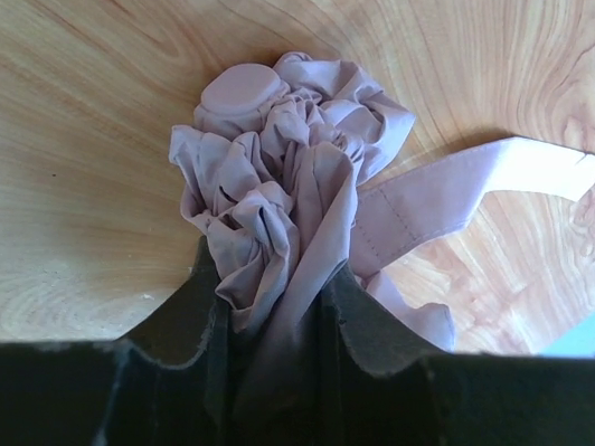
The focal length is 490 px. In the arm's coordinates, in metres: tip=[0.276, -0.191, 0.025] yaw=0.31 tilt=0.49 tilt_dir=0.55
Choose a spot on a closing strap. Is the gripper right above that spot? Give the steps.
Closing strap: pixel (418, 208)
Where the gripper would land: (249, 202)
Offset right in the picture ≈ 0.072 m
Offset up in the picture ≈ -0.028 m
Picture right, in the arm's axes = (cos(yaw), sin(yaw)) = (cos(0.31), sin(0.31)) = (0.952, 0.305)
Picture up, in the arm's axes = (-sin(yaw), cos(yaw)) = (-0.305, 0.952)
Move = offset right × picture right + offset up × picture up = 0.072 × (0.952, 0.305) + (-0.028) × (-0.305, 0.952) = (0.077, -0.005) m
Goal = tip + move = (0.276, -0.191) + (0.077, -0.005) = (0.353, -0.196) m
Distance to move = √(0.077² + (-0.005)²) = 0.077 m
Lined up (within 0.02 m)? 0.077 ≥ 0.02, so no
